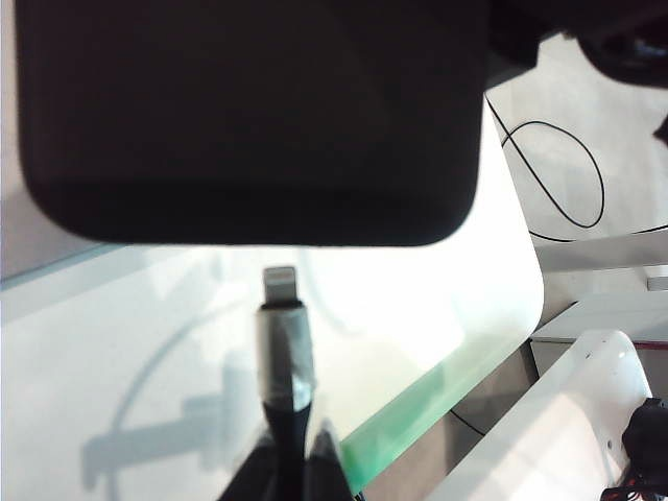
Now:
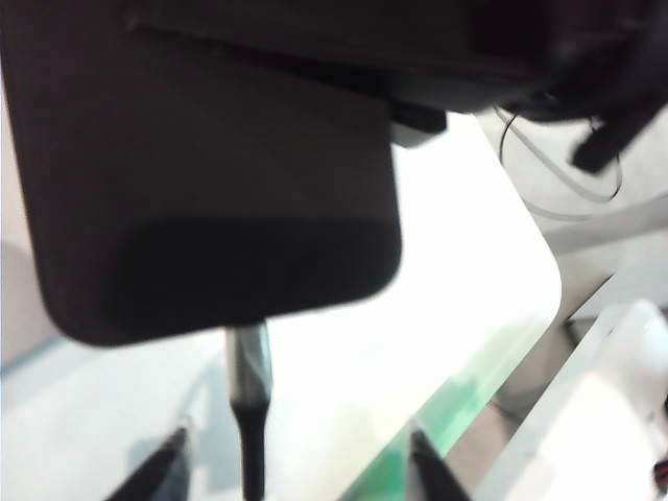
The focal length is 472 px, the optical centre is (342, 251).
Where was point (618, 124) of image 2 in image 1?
moved
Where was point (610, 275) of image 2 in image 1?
[575, 300]
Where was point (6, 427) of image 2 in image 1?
out of view
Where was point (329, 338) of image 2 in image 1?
[315, 316]
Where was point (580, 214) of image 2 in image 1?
[560, 237]
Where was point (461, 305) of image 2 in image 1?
[447, 305]
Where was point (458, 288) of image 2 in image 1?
[447, 288]
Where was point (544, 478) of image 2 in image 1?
[504, 487]
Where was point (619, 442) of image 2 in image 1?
[578, 463]
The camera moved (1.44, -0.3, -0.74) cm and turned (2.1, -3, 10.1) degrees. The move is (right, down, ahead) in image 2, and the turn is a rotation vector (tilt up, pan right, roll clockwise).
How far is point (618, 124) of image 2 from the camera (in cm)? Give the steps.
Same point in image 1: it moved, so can't triangulate
Depth by eye ~ 12.7 cm
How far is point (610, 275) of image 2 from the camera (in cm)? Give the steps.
Same point in image 1: (575, 300)
Lens distortion: small
Corrected for the turn = (575, 300) rotated by (-2.1, 3, -10.1) degrees = (614, 274)
Shift in x = 614 - 610 = 4 px, too small to triangulate
Depth by eye ~ 172.5 cm
